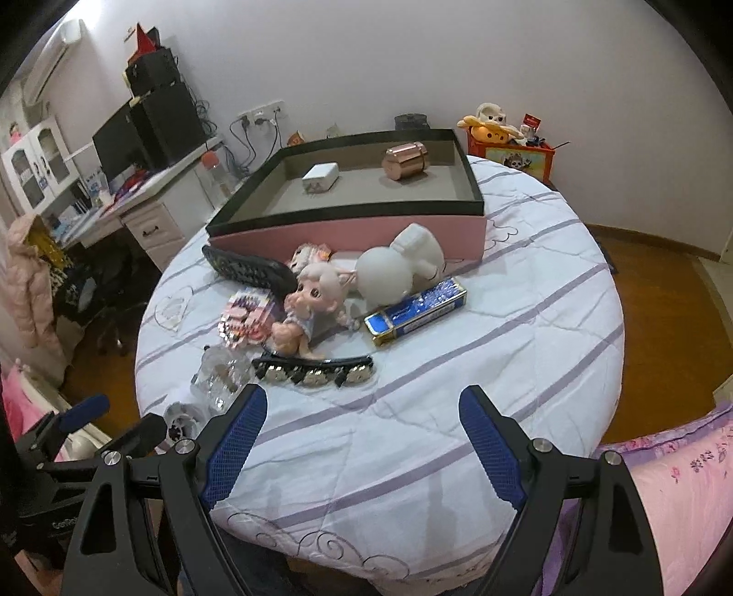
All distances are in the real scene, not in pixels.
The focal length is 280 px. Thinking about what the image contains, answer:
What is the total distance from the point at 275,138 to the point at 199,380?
1273 mm

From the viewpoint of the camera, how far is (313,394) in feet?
0.613

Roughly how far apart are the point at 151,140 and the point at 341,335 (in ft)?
4.111

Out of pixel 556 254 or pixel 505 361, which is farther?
pixel 556 254

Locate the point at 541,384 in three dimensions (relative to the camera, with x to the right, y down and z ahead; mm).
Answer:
(120, 47, 157)

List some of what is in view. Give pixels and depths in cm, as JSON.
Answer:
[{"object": "pink box", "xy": [367, 229], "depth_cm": 23.7}, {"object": "copper tin", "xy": [406, 160], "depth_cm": 32.5}, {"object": "round table", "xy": [527, 330], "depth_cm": 18.5}, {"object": "doll", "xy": [312, 302], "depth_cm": 20.0}, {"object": "small white block", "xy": [320, 176], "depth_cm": 35.3}, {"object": "blue pack", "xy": [415, 309], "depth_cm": 20.3}]

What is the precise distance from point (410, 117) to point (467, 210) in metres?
0.992

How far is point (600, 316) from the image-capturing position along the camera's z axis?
175 mm

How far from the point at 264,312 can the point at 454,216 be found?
0.174 metres

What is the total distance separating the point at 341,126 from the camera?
3.404ft

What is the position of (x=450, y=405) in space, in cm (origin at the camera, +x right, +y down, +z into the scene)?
(5.6, 5.7, 16.4)

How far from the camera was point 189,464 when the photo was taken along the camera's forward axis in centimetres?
6.3

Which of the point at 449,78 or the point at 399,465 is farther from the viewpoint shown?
the point at 449,78

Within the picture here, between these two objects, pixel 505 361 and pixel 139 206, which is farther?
pixel 139 206

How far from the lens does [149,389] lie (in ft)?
0.704

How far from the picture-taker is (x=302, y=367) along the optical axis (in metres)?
0.193

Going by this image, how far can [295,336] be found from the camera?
0.197 meters

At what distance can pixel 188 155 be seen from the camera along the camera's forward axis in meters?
0.905
